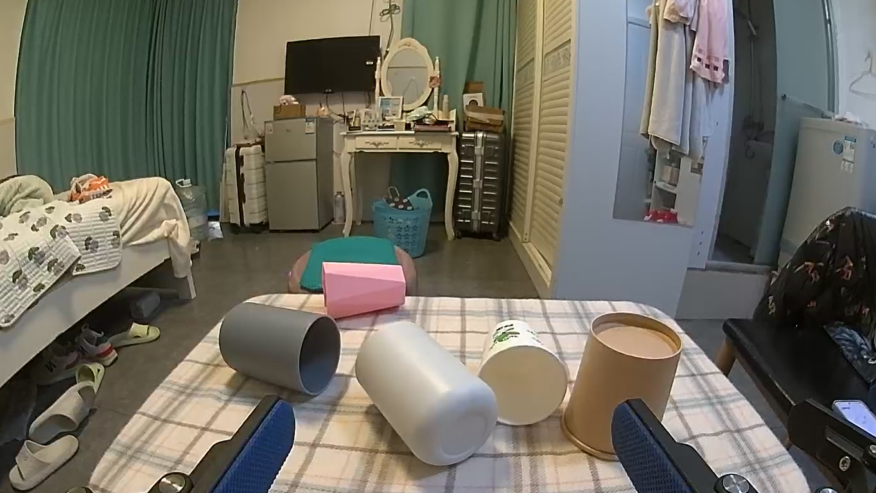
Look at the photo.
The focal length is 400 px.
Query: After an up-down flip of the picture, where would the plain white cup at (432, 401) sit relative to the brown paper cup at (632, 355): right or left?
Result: left
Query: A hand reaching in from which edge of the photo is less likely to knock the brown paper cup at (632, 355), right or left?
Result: left
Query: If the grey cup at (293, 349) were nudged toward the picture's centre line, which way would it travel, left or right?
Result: right
